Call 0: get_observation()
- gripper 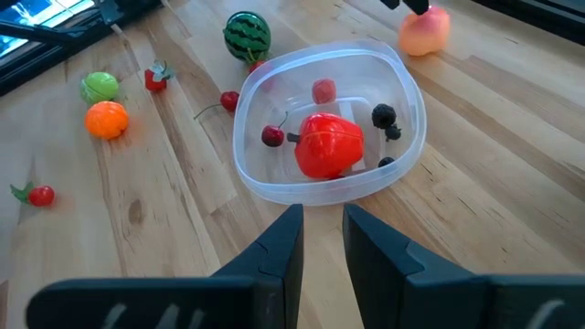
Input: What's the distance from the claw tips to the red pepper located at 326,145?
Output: About 0.156 m
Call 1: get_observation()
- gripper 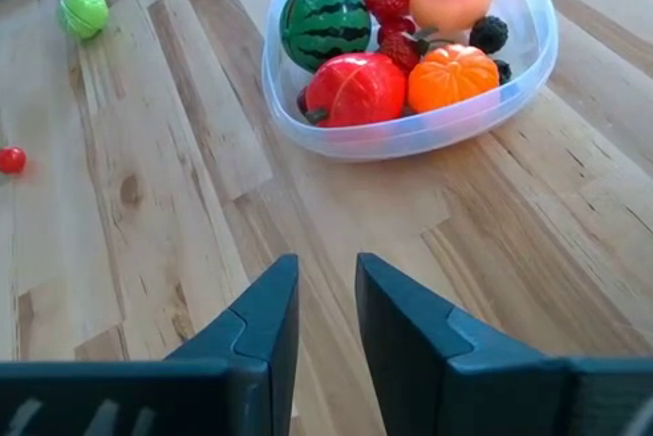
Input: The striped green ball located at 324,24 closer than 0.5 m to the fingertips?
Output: Yes
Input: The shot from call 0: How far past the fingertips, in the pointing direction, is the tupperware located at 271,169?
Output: About 0.198 m
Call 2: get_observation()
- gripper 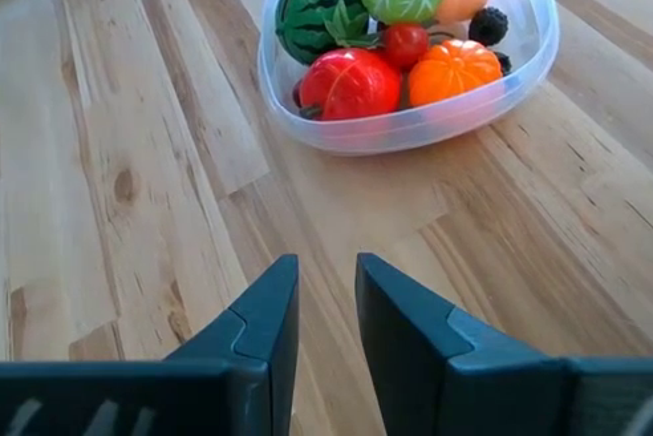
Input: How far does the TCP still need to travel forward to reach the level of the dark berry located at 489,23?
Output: About 0.203 m
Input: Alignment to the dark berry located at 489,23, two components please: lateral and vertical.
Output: Right 0.118 m; up 0.065 m
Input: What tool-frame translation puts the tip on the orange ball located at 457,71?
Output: Right 0.089 m; up 0.038 m; forward 0.169 m
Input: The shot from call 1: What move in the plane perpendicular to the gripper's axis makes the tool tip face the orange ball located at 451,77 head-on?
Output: Right 0.087 m; up 0.034 m
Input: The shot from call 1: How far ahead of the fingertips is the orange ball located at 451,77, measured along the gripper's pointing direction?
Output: About 0.172 m
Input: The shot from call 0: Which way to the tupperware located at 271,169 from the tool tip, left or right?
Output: Left
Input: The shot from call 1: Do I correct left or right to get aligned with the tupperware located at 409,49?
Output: Right
